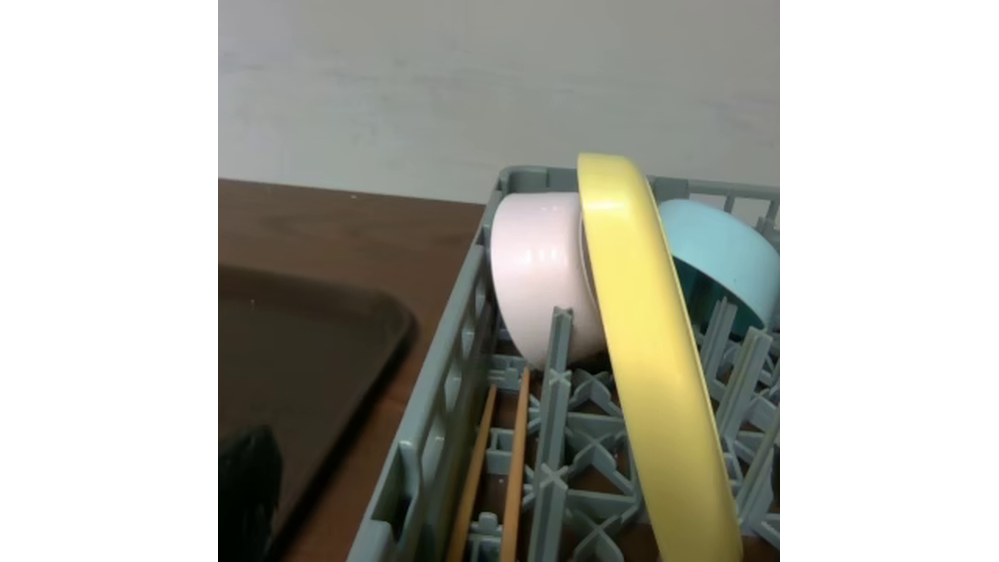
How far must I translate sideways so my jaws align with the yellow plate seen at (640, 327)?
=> Right by 32 mm.
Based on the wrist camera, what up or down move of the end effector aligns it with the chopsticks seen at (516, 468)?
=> Down by 134 mm.
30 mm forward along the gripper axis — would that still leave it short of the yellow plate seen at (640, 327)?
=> Yes.
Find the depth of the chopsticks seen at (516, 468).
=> Roughly 270 mm.
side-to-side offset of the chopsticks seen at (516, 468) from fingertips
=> Left by 2 mm.
